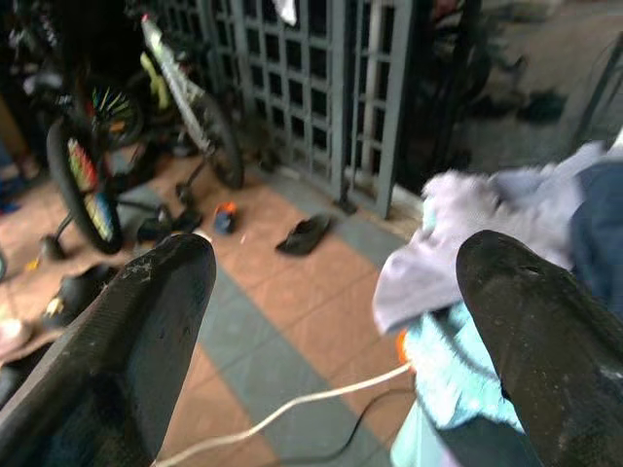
How far away from the viewer does the spot at [518, 199] sit? I need it in m.
Answer:
around 0.349 meters
How far off is the spot at [308, 31] from the lilac garment at [458, 225]? I need it in m.
Answer:
around 1.074 meters
Which object, the lilac garment at [458, 225] or the spot at [203, 413], has more distance to the camera?
Answer:
the spot at [203, 413]
Could you estimate how far the spot at [28, 312] is from the camera? I need it in m.
Answer:
around 1.109 meters
In the actual world, the spot at [518, 199] is how far from the spot at [179, 353]? I need it in m.
Answer:
around 0.346 meters
